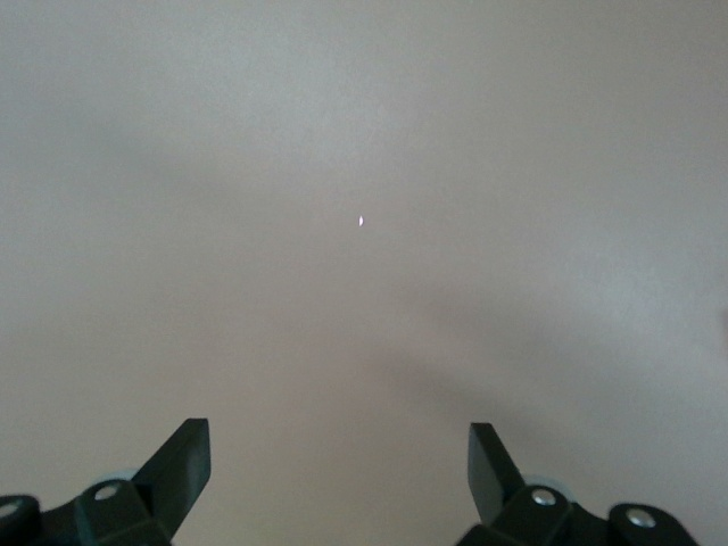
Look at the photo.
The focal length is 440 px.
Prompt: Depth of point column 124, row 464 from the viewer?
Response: The camera is 21.1 inches from point column 124, row 464.

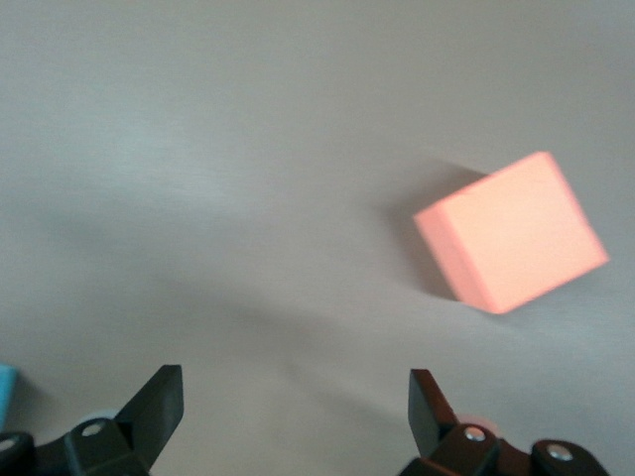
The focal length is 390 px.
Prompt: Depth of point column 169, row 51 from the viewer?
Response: The camera is 10.4 inches from point column 169, row 51.

